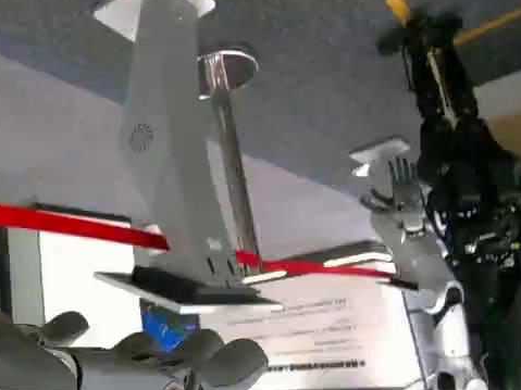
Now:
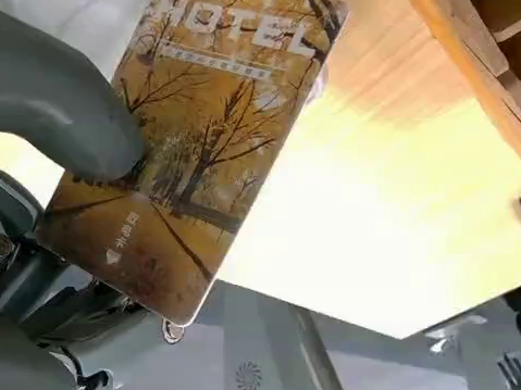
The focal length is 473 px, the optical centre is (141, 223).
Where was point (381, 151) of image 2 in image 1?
out of view
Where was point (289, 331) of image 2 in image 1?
[192, 101]
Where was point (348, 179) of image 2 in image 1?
out of view
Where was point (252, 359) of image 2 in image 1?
[147, 120]
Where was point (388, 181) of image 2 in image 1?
out of view
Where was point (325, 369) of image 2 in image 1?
[232, 157]
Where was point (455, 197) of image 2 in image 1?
out of view
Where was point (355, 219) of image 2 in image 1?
out of view
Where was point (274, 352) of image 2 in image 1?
[169, 114]
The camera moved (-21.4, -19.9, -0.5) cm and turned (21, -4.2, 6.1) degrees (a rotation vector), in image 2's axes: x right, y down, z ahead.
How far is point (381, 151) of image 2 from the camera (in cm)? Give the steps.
Match in image 1: out of view, so can't triangulate
Depth by eye ≈ 27.2 cm
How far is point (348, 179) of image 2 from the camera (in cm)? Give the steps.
Match in image 1: out of view, so can't triangulate
Depth by eye ≈ 28.6 cm
